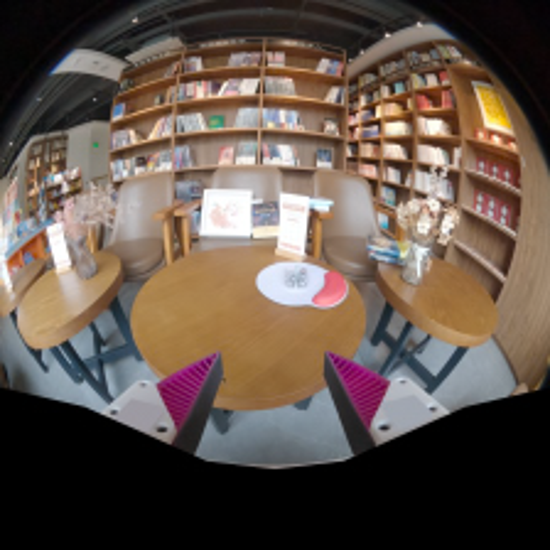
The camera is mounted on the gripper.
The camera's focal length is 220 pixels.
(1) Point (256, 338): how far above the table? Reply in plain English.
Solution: It's 0mm up.
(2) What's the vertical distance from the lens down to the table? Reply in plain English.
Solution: The camera is at 317mm.
